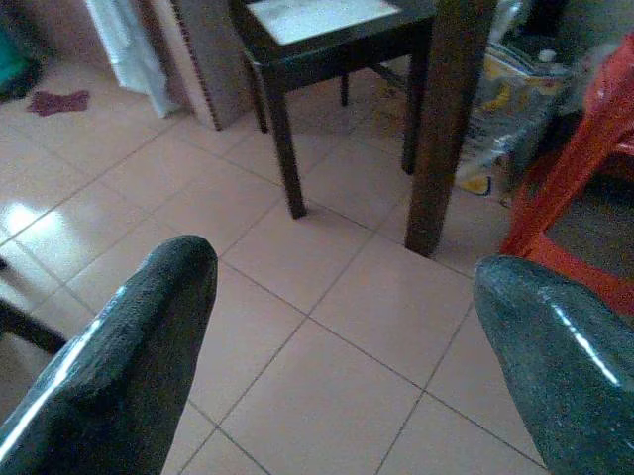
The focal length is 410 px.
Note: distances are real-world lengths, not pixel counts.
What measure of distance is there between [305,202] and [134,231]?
447 mm

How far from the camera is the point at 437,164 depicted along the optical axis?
706mm

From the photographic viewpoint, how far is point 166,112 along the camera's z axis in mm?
1316

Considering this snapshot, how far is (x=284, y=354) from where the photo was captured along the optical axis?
2.657 feet

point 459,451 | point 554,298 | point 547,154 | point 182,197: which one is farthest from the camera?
point 182,197

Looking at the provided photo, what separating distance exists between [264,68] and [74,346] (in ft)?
2.337

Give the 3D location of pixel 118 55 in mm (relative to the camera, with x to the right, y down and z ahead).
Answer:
(-560, -505, 1103)

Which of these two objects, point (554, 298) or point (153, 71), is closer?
point (554, 298)

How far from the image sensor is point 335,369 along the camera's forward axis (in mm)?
784

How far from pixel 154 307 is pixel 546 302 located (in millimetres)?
69

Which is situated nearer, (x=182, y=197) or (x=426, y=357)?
(x=426, y=357)

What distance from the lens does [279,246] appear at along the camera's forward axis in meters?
0.966

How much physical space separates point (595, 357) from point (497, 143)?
96.4 cm

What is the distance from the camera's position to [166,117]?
1.319m

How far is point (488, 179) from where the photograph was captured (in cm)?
97.6

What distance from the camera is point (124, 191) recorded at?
1119 mm

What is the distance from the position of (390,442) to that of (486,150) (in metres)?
0.670

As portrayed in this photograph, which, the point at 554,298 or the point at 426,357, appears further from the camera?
the point at 426,357

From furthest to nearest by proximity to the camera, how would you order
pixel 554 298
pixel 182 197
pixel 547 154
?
pixel 182 197 > pixel 547 154 > pixel 554 298

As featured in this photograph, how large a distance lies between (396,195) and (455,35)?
53.5 centimetres

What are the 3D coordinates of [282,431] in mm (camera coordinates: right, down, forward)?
(-68, 351, 722)

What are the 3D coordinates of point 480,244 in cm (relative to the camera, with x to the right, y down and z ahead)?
(36.9, 1.6, 92.1)

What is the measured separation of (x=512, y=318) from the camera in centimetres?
8.2
